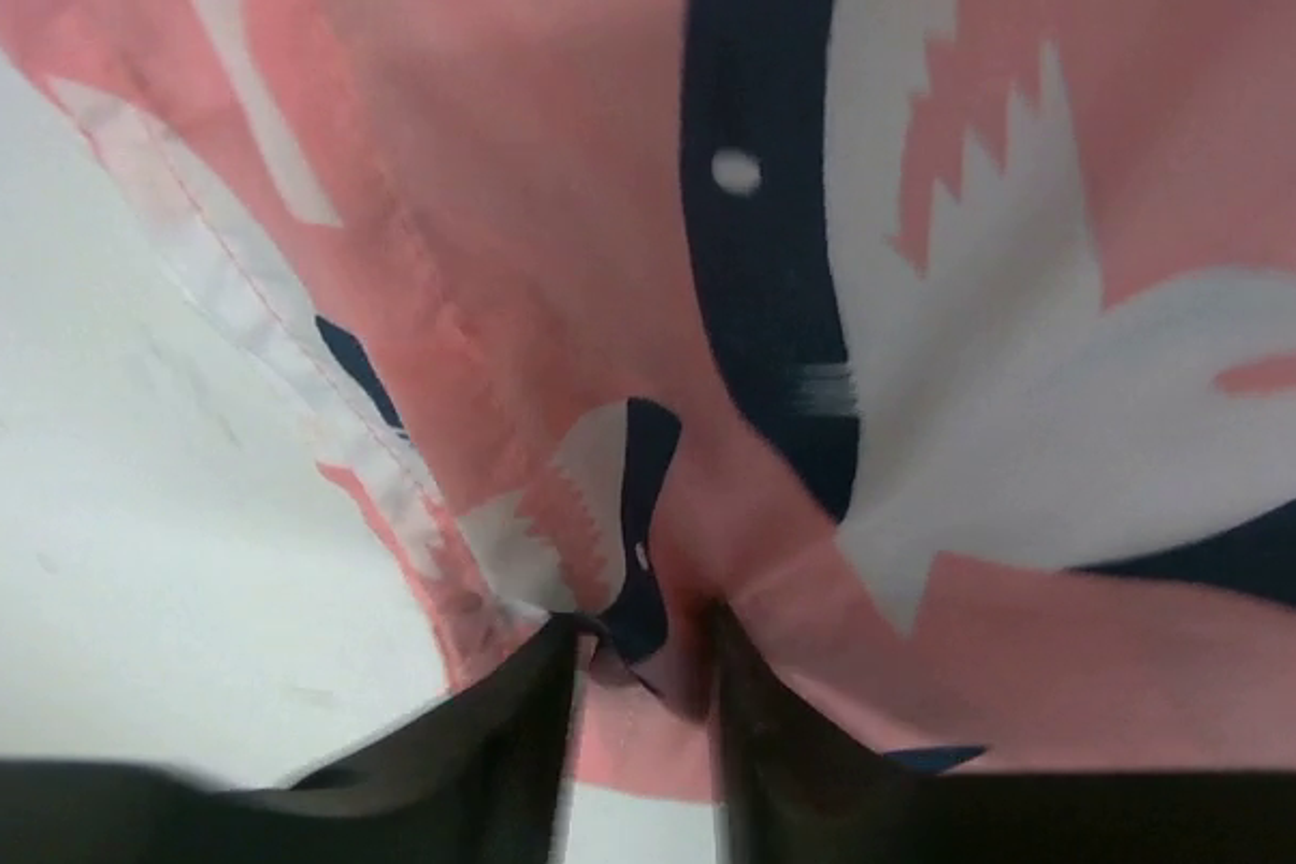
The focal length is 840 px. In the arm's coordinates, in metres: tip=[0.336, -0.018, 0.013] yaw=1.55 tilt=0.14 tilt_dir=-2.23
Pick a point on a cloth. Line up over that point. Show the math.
Cloth: at (957, 323)
Spot straight below the gripper: (649, 614)
Error right in the image ≈ 0.040 m
Error up in the image ≈ 0.063 m
Image right, in the arm's axes = (cos(yaw), sin(yaw)) = (cos(1.55), sin(1.55)) = (0.021, 1.000)
Image up, in the arm's axes = (-sin(yaw), cos(yaw)) = (-1.000, 0.021)
Move = error right × image right + error up × image up = 0.040 × (0.021, 1.000) + 0.063 × (-1.000, 0.021) = (-0.062, 0.041) m
Goal = tip + move = (0.336, -0.018) + (-0.062, 0.041) = (0.274, 0.023) m
Length of the move = √((-0.062)² + 0.041²) = 0.074 m
Lined up before the move (within 0.02 m)? 0.074 ≥ 0.02, so no
